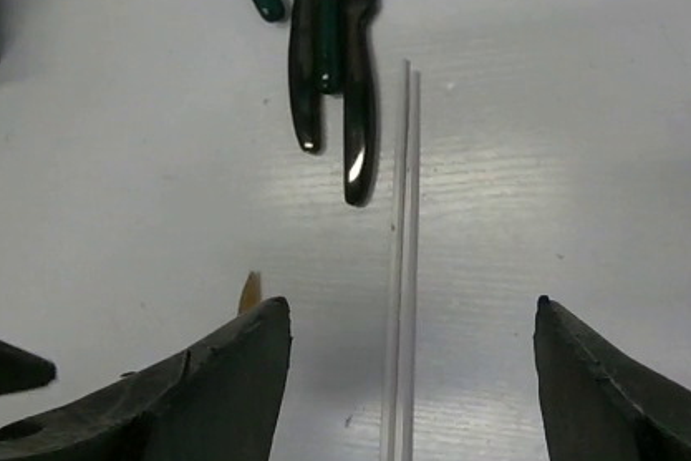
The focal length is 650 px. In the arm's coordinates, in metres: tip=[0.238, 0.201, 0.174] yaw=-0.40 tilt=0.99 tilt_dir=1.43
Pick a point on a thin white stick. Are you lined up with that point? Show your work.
Thin white stick: pixel (388, 430)
Spot straight below the gripper: (556, 300)
Gap right in the picture ~ -0.084 m
Gap up in the picture ~ -0.065 m
Picture right, in the arm's axes = (cos(yaw), sin(yaw)) = (cos(-0.40), sin(-0.40)) = (0.921, -0.389)
Picture up, in the arm's axes = (-sin(yaw), cos(yaw)) = (0.389, 0.921)
Move = gap right * picture right + gap up * picture up = -0.084 * (0.921, -0.389) + (-0.065) * (0.389, 0.921) = (-0.103, -0.027) m
Goal = tip + move = (0.238, 0.201) + (-0.103, -0.027) = (0.135, 0.174) m
Length of the move = sqrt((-0.103)**2 + (-0.027)**2) = 0.106 m
Lined up (within 0.02 m)? 0.106 >= 0.02, so no
